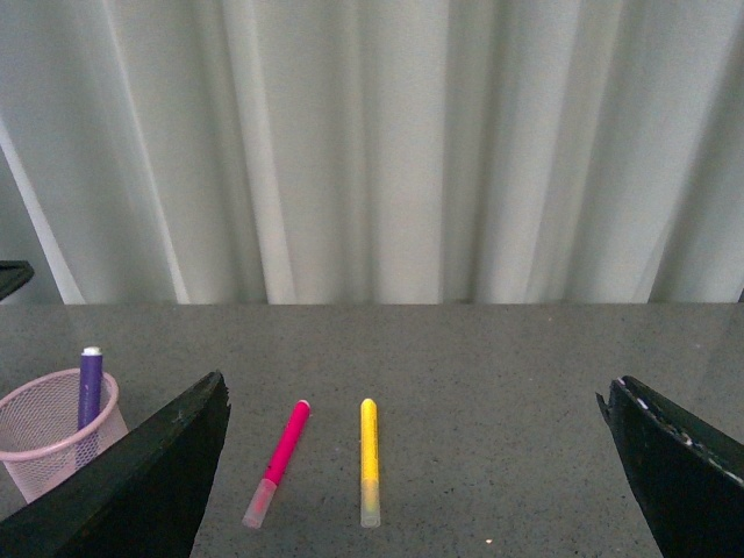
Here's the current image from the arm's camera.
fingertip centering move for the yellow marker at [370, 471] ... 0.4 in left, 10.3 in down
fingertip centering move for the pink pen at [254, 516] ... 4.0 in left, 10.6 in down
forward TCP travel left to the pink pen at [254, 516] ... 5.7 in
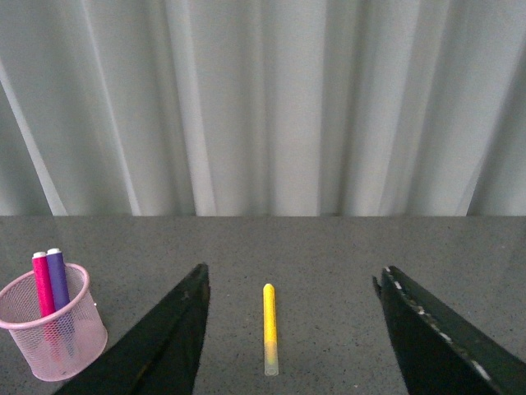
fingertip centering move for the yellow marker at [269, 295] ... 0.0 in left, 10.3 in down
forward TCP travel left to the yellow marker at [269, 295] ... 9.5 in
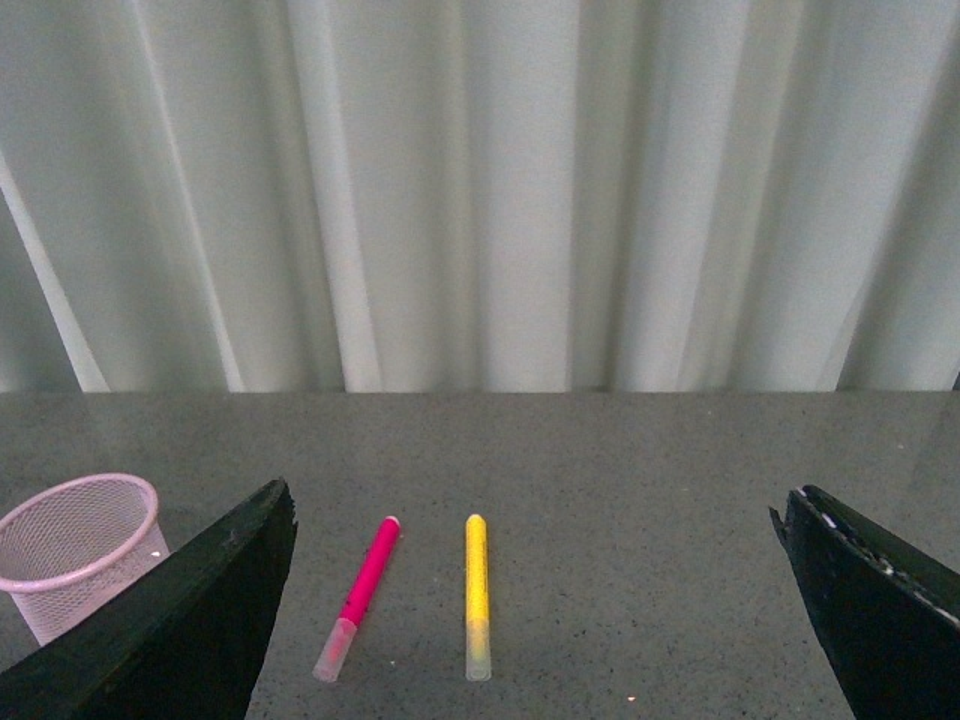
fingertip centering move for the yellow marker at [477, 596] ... 0.4 in left, 10.3 in down
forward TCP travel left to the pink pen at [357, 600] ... 7.5 in
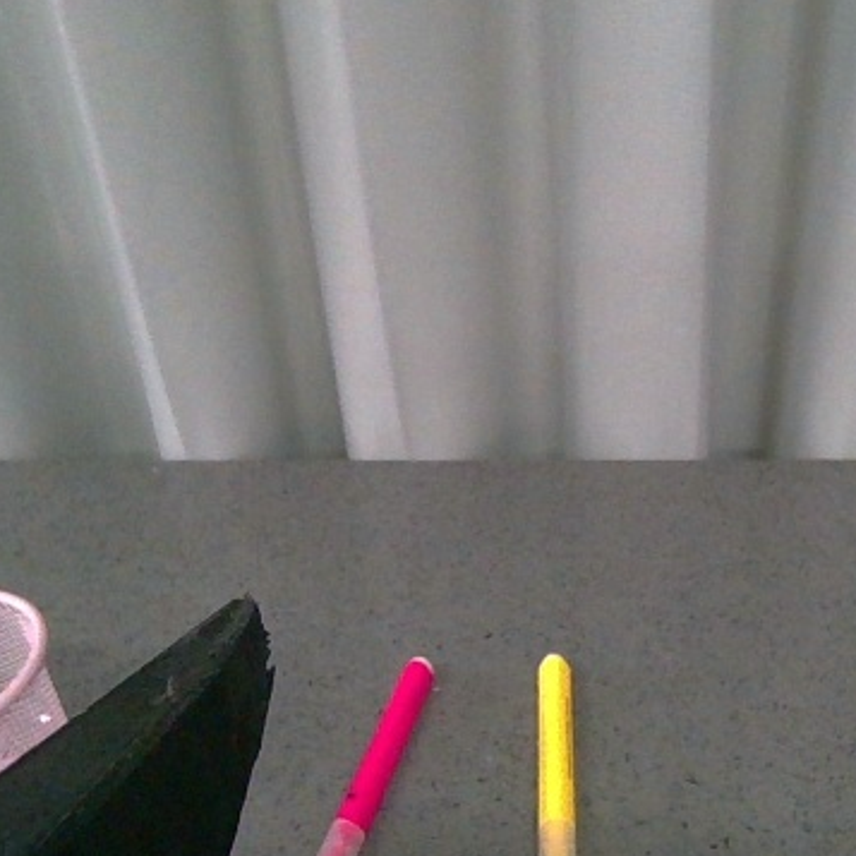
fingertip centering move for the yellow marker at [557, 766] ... 0.5 in left, 10.4 in down
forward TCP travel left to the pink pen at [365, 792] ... 7.5 in
